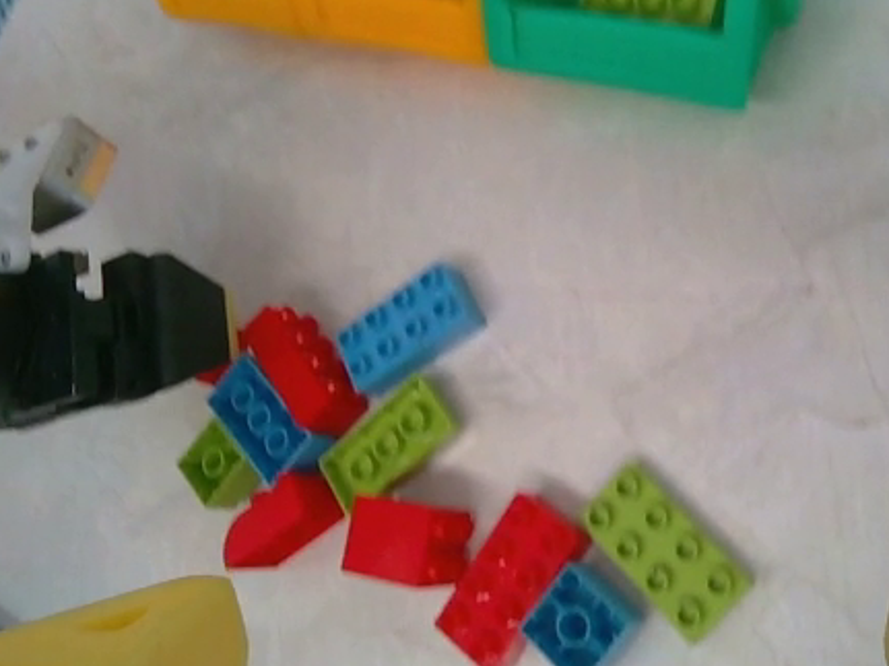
(1) Assuming the lens faces south, is the lime brick at <221, 477> east or west of the lime green lego at <694, 584>?
Solution: East
(2) If a robot asked for the item further left, in the camera's view, chose wrongly, which did it take, the lime green lego at <694, 584> or the lime brick at <221, 477>?
Solution: The lime green lego
